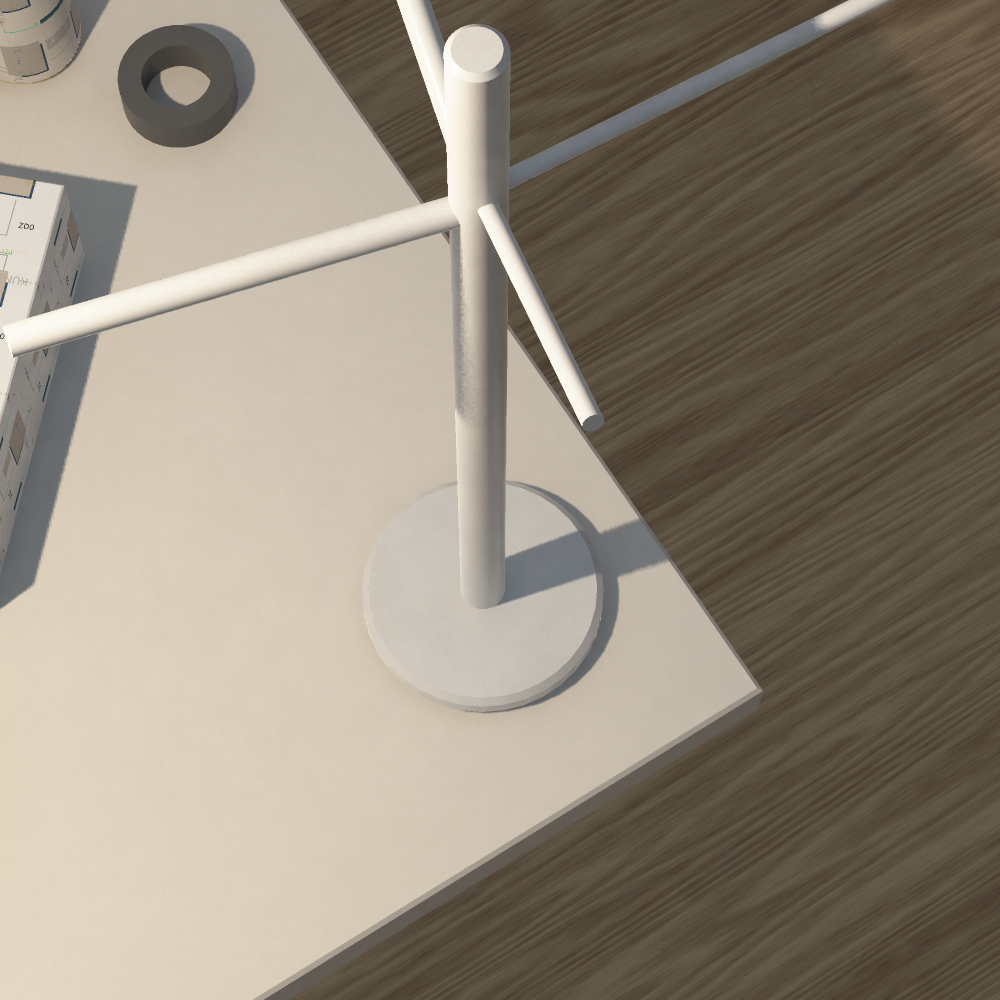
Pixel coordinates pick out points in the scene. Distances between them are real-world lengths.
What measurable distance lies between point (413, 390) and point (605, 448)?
918mm

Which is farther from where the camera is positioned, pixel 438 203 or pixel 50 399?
pixel 50 399

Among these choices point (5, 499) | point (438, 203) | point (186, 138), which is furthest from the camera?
point (186, 138)

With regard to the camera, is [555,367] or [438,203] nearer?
[555,367]

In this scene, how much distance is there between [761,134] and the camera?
7.598 ft

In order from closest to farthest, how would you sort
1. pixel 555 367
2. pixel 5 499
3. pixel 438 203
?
pixel 555 367 → pixel 438 203 → pixel 5 499

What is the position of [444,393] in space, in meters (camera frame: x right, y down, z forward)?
(-0.025, -0.047, 1.309)

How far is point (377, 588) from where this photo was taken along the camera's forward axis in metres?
1.261

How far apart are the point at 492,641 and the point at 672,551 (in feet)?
3.109

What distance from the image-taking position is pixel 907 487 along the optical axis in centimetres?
220.9

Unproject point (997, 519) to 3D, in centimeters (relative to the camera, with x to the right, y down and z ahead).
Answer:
(37.3, 1.5, 220.0)

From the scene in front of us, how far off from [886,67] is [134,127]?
1.107 metres

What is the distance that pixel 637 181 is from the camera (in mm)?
2301

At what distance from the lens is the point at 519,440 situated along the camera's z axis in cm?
130.1

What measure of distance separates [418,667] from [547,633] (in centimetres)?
5.7

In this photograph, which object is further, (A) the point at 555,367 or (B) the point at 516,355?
(B) the point at 516,355

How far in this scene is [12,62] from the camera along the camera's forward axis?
134.1 cm

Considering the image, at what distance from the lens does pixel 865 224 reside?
2.288 meters

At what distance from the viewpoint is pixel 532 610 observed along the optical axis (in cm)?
125.7

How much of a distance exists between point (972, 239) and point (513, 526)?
1096mm

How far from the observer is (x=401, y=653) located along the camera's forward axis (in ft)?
4.102

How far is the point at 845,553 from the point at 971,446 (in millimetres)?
131

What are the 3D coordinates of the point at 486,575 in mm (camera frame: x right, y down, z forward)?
(-6, 31, 1218)
